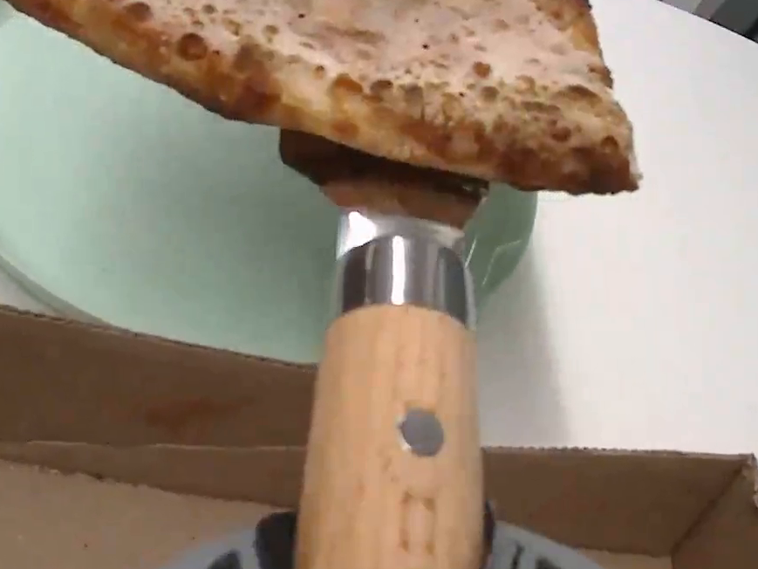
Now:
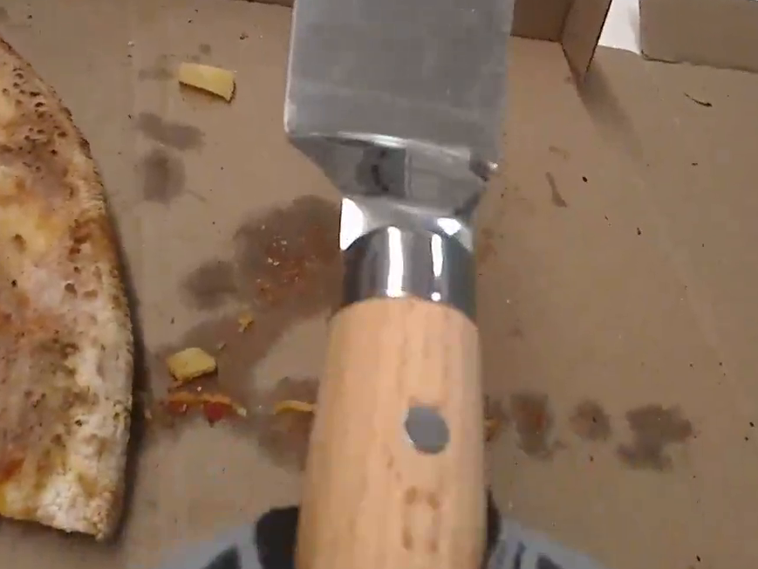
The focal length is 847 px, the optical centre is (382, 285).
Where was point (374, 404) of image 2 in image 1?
moved
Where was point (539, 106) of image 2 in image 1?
out of view
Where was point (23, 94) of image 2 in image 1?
out of view
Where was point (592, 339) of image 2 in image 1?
out of view
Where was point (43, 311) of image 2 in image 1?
out of view
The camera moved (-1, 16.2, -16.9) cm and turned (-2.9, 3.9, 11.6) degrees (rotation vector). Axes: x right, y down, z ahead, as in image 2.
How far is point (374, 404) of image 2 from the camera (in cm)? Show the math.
In image 1: it moved, so can't triangulate
Depth by eye ≈ 10.3 cm
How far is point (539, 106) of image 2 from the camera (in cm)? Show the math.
In image 1: out of view, so can't triangulate
Depth by eye ≈ 36.7 cm
